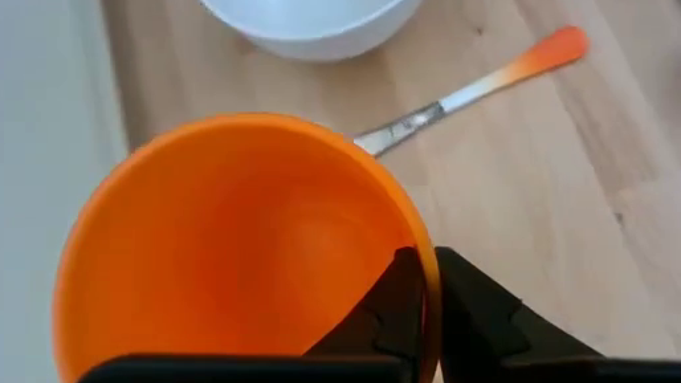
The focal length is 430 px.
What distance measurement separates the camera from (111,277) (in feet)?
0.350

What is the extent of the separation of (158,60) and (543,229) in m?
0.288

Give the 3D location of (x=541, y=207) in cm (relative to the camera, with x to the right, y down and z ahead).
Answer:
(11.8, 0.9, 24.5)

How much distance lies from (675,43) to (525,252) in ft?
0.528

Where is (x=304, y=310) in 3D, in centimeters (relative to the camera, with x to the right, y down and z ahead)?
(-1.2, 4.0, 14.3)

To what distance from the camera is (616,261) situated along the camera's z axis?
0.230 meters

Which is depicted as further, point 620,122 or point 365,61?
point 365,61

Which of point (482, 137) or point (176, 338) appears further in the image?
point (482, 137)

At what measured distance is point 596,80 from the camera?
0.833ft

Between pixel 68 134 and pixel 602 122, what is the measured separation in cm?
36.1

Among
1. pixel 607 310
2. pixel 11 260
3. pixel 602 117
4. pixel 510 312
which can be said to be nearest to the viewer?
pixel 510 312

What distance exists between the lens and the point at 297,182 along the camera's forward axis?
13.2 cm

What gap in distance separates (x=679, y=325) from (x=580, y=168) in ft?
0.323

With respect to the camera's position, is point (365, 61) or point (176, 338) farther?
point (365, 61)

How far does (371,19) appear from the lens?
21.1cm

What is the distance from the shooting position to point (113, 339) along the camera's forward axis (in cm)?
10.3

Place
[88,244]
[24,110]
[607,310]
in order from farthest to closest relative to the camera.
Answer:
[24,110] > [607,310] > [88,244]

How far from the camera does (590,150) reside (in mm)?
246

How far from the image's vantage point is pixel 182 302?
0.407 ft

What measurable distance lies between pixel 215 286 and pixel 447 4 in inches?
9.57

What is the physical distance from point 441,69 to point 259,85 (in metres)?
0.124

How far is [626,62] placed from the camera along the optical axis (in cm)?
25.3

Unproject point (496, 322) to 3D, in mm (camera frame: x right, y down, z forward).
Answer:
(24, 20, 65)
